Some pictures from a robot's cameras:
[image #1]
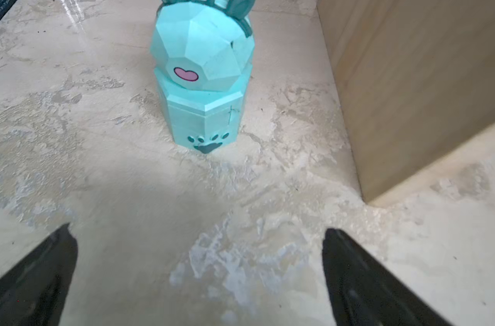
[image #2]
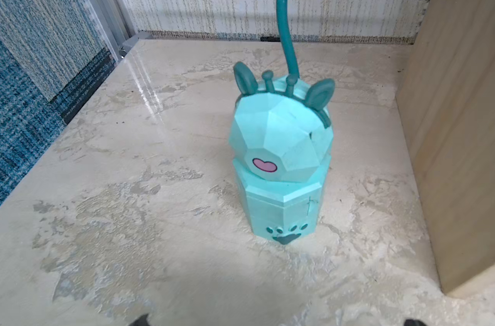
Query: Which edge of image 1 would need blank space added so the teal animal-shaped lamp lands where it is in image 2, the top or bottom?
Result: Top.
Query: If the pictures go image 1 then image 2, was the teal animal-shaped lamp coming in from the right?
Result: No.
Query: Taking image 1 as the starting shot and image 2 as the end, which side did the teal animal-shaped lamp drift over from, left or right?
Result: Left.
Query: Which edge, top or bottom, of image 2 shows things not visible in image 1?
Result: Top.
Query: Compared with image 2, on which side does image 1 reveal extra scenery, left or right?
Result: Right.
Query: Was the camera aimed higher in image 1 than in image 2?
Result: No.
